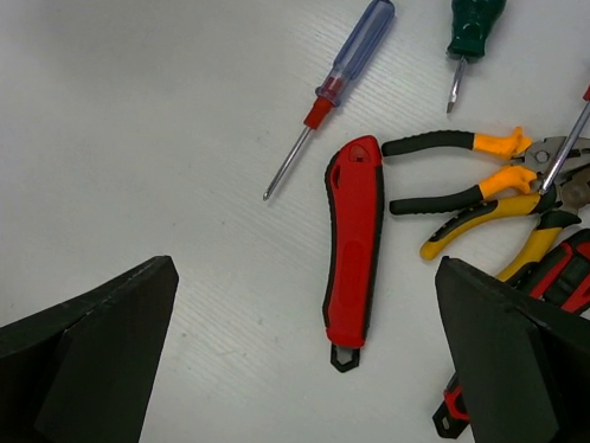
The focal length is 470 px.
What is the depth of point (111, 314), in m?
0.103
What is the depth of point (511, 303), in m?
0.099
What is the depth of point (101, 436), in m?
0.098
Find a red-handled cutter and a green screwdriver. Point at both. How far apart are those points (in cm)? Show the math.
Red-handled cutter: at (353, 243), depth ≈ 30.8 cm
Green screwdriver: at (475, 6), depth ≈ 29.4 cm
Offset in the image plane ≈ 16.9 cm
Depth offset = 30.8 - 29.4 = 1.4 cm
Total distance = √(offset in the image plane² + depth offset²) = √(16.9² + 1.4²) = 17.0 cm
